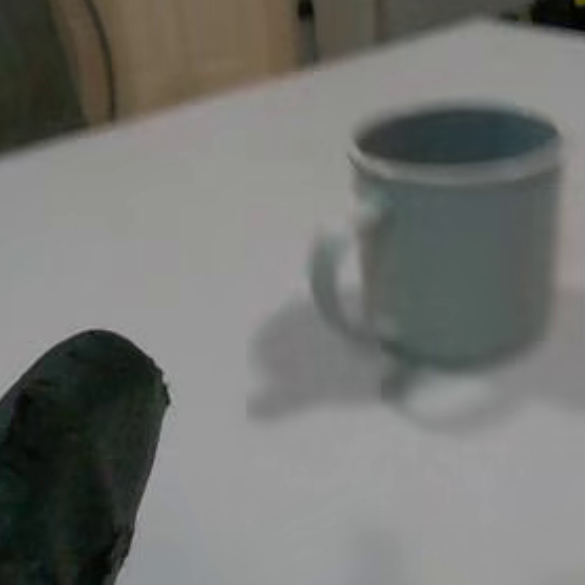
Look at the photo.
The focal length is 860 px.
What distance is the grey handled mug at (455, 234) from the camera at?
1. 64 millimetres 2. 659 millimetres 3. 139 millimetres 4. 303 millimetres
4.
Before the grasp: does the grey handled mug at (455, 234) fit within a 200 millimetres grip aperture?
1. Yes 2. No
1.
